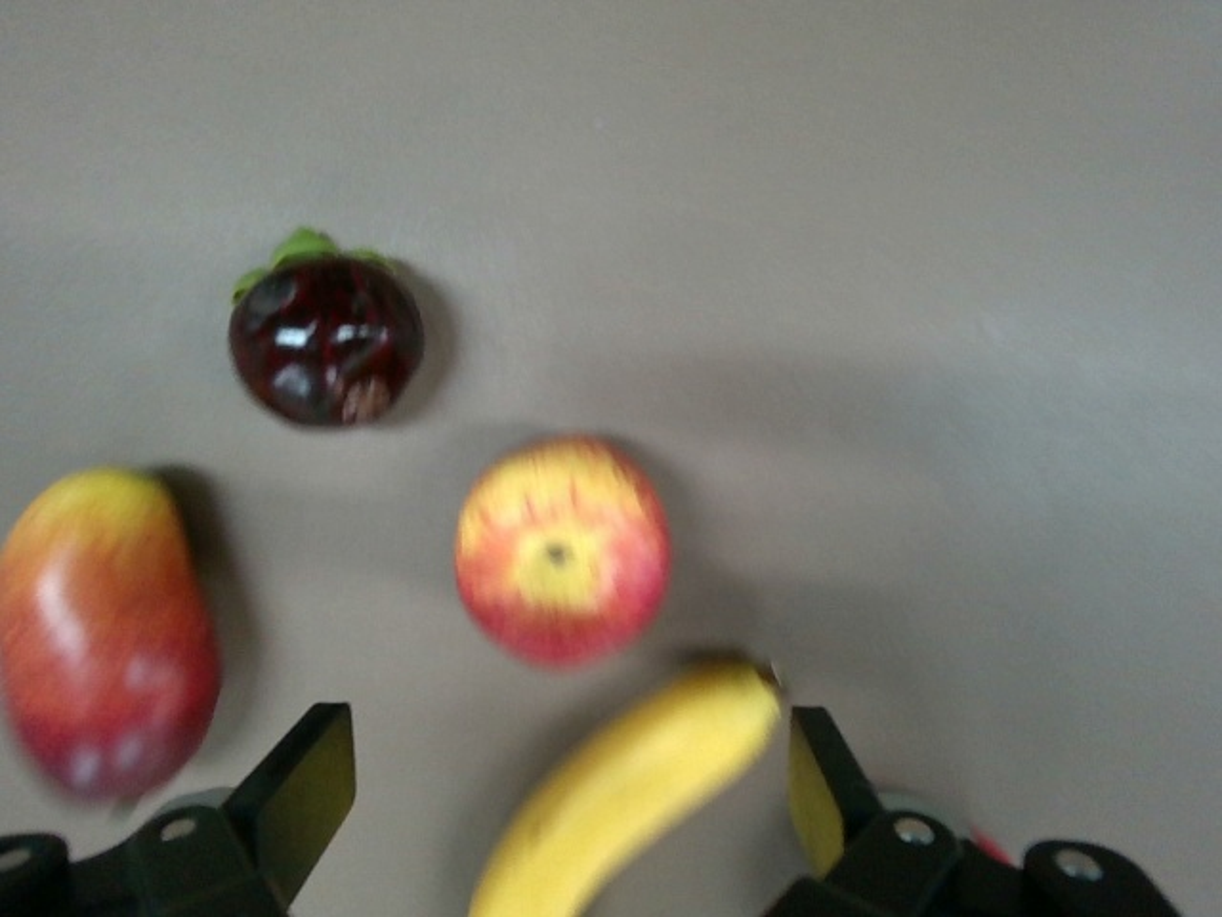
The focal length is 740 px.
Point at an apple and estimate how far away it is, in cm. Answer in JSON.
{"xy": [562, 545], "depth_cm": 22.4}
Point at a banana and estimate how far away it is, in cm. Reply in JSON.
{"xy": [684, 744], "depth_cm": 26.2}
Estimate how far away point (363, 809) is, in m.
0.304
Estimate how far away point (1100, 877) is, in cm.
9.3
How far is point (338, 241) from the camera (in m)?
0.272
